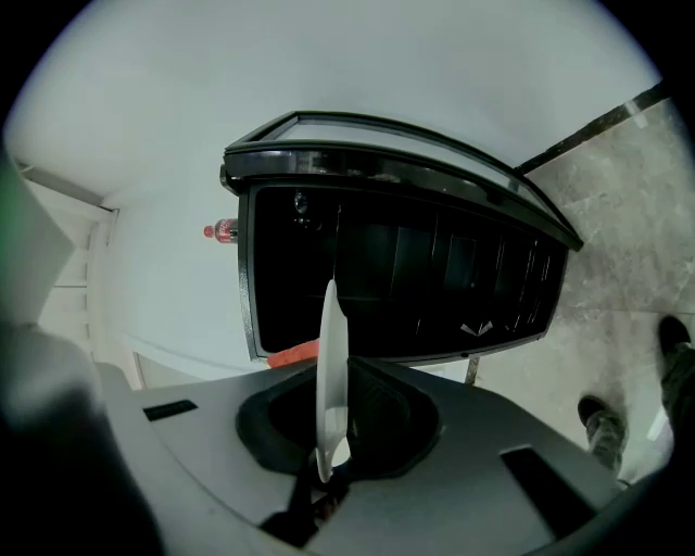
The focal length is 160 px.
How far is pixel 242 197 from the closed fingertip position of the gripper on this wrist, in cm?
29.5

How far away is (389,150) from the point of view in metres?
0.190

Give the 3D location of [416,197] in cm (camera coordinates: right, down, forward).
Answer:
(12.3, -14.0, 26.0)

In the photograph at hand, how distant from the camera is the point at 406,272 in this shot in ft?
2.022

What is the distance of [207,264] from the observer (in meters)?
0.593

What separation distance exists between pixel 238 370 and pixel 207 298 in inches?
14.89

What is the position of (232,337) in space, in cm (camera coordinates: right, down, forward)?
(-51.6, 27.5, 63.8)

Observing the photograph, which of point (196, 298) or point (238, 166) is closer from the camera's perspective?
point (238, 166)

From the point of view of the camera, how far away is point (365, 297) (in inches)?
24.58

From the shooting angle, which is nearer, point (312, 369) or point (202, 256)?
point (312, 369)

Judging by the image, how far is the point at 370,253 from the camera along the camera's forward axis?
592 mm

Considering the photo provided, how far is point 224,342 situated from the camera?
637 millimetres

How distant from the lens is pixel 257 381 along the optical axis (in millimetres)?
62

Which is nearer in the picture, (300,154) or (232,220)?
(300,154)

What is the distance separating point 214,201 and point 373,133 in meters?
0.674

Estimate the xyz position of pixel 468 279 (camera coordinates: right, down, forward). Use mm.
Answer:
(552, 13, 644)

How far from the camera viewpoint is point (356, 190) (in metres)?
0.255

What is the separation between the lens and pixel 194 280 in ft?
1.957

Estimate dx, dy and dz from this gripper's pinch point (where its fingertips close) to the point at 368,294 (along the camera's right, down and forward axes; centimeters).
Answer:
(9.3, 1.6, 51.7)

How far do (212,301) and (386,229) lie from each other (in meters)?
0.798

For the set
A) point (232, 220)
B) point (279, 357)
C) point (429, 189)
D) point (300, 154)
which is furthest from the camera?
point (232, 220)

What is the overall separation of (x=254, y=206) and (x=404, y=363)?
440mm

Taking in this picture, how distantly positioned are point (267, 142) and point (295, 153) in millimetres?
44

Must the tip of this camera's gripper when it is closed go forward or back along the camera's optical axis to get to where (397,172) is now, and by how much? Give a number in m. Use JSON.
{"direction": "forward", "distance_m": 0.104}

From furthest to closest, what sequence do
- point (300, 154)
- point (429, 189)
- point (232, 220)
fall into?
point (232, 220), point (429, 189), point (300, 154)

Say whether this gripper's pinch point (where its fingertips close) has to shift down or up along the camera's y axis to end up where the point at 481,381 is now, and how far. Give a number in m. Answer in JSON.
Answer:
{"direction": "down", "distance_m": 0.574}
